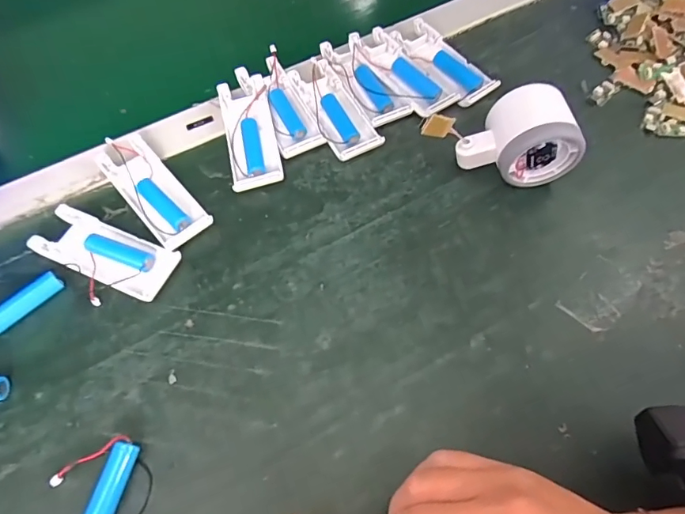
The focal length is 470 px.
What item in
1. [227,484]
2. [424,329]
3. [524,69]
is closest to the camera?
[227,484]

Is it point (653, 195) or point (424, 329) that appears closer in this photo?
point (424, 329)

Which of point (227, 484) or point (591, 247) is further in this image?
point (591, 247)

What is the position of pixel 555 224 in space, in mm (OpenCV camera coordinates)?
(158, -24, 345)

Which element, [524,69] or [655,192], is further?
[524,69]

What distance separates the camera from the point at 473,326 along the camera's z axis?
310mm

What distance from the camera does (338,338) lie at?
0.308 metres

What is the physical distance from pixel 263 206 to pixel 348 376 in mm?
146

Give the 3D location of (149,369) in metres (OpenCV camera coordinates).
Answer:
(-0.123, 0.072, 0.298)

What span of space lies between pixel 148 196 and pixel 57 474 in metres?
0.188

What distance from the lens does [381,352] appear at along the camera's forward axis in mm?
302

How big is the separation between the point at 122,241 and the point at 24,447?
0.462 ft

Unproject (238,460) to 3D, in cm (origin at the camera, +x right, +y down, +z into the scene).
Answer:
(-6.0, 11.8, 27.0)

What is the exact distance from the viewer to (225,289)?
0.326m

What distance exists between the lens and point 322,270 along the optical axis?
1.088ft

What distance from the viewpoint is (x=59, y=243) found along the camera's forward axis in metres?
0.333

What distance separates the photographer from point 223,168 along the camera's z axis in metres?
0.378

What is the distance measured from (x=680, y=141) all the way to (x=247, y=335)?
37.7 centimetres

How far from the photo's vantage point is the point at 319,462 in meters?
0.272

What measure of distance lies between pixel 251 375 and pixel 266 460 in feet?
0.171

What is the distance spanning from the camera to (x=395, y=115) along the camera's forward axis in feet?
1.282

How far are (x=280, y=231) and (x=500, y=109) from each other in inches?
7.46

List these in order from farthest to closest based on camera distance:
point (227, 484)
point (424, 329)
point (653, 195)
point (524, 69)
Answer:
1. point (524, 69)
2. point (653, 195)
3. point (424, 329)
4. point (227, 484)
